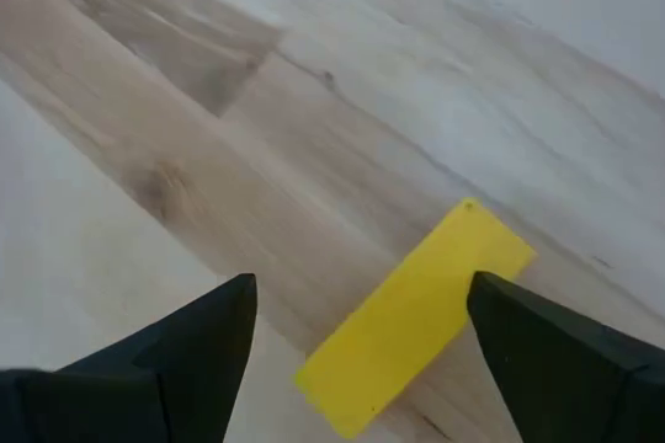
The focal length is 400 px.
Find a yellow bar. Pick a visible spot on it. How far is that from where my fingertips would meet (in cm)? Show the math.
Where the fingertips would meet: pixel (369, 292), depth ≈ 10.9 cm
Yellow bar: pixel (394, 334), depth ≈ 9.9 cm
Ahead = object depth − fingertip depth = 9.9 − 10.9 = -1.0 cm
Right of the fingertips ≈ 0.5 cm
Down from the fingertips ≈ 0.9 cm
Total distance = √(ahead² + right² + down²) = √((-1.0)² + 0.5² + 0.9²) = 1.4 cm
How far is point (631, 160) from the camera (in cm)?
10.6
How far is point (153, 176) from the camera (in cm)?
13.1
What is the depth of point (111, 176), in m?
0.133
